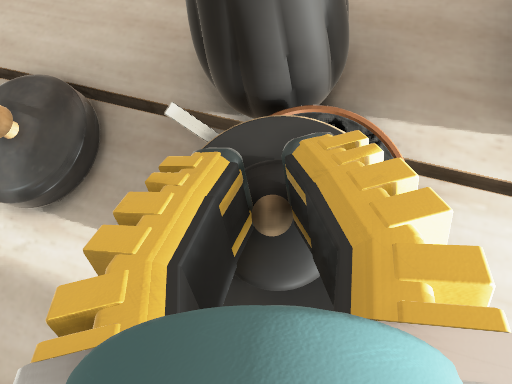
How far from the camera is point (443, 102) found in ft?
0.720

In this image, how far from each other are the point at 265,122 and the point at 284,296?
0.069m

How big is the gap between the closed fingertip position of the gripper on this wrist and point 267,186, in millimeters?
21

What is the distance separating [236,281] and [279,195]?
0.036 metres

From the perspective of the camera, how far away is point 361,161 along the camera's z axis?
9.9 centimetres

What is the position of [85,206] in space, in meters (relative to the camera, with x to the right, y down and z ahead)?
(-0.111, 0.009, 0.240)

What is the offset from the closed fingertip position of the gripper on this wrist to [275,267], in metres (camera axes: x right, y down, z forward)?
(0.003, 0.024, 0.014)

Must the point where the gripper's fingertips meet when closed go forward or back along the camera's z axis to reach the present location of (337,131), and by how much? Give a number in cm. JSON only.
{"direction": "forward", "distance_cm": 2.8}

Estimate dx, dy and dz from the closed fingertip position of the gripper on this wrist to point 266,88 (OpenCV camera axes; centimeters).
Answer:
(0.1, -5.2, 5.9)

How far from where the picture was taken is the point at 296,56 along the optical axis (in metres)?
0.163

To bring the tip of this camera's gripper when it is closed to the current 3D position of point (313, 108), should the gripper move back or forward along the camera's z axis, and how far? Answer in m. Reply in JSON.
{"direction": "forward", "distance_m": 0.060}

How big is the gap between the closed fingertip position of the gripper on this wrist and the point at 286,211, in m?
0.008

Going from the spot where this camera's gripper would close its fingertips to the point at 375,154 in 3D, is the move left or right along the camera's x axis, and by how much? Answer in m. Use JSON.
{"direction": "right", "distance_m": 0.028}

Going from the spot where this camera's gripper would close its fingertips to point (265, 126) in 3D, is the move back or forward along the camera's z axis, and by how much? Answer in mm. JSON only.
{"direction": "forward", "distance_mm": 33}

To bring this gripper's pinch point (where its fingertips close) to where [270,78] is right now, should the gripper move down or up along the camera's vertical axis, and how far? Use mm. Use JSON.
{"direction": "up", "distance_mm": 55}

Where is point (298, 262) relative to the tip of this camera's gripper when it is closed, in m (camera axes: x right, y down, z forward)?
(0.011, 0.023, 0.013)

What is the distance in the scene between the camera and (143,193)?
102 mm

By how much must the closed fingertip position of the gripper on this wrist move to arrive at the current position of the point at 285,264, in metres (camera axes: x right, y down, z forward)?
(0.007, 0.023, 0.013)

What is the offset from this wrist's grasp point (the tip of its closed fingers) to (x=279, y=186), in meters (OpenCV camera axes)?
(0.005, -0.005, 0.019)
